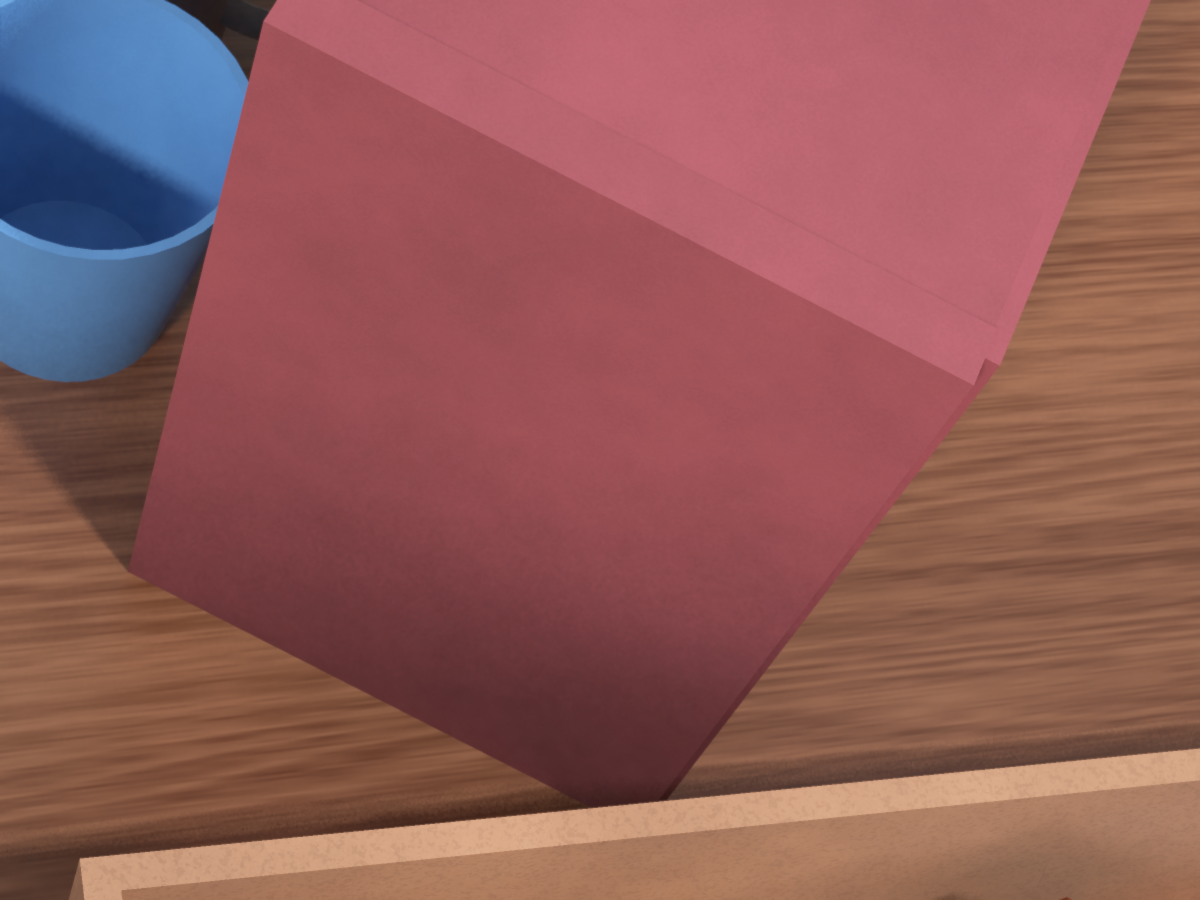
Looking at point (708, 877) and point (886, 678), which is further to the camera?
point (886, 678)

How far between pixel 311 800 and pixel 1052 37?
1.019 ft

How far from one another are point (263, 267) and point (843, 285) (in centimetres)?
14.6

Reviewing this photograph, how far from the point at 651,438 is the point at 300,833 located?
204mm

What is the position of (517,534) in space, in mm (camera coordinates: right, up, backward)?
(-21, -21, -707)

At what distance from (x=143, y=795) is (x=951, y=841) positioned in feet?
0.733

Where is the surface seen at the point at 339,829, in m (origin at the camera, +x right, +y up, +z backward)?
(-0.073, -0.107, -0.794)

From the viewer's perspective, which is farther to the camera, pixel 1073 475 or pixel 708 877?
pixel 1073 475

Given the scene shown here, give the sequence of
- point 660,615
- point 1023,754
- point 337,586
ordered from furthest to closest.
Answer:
point 1023,754
point 337,586
point 660,615

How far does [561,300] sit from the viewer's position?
618mm

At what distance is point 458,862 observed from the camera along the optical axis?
2.215 ft

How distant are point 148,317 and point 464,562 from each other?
5.48 inches

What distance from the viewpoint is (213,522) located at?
0.768 meters

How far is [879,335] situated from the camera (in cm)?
58.3

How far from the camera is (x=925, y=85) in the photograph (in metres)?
0.617

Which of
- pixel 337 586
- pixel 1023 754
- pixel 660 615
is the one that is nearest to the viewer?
pixel 660 615

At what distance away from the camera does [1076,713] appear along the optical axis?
870 mm

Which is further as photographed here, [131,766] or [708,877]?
[131,766]

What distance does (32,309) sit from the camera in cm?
78.7

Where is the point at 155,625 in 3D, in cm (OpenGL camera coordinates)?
(-12.7, -5.0, -80.8)

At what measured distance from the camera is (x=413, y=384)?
2.198ft

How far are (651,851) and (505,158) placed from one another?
0.647 feet

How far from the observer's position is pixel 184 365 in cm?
70.6
